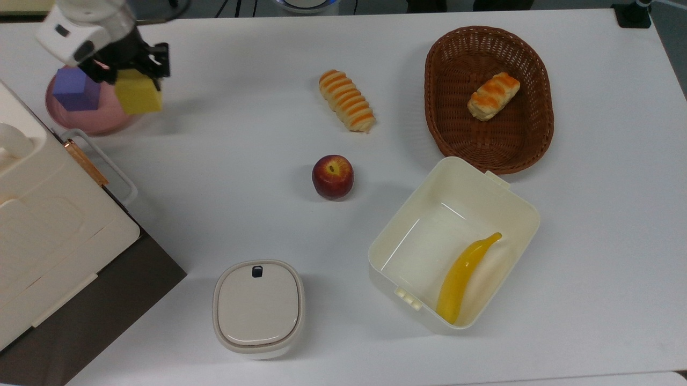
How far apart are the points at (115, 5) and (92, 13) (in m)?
0.031
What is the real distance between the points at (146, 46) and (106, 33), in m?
0.113
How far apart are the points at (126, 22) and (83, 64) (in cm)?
13.9
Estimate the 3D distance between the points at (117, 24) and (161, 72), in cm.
15.1
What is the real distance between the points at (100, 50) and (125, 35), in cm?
4.2
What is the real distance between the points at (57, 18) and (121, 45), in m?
0.083
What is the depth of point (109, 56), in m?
0.692
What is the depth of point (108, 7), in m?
0.611
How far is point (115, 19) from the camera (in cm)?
63.1
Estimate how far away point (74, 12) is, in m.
0.600
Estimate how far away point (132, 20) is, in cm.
66.7
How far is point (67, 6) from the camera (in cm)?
59.4
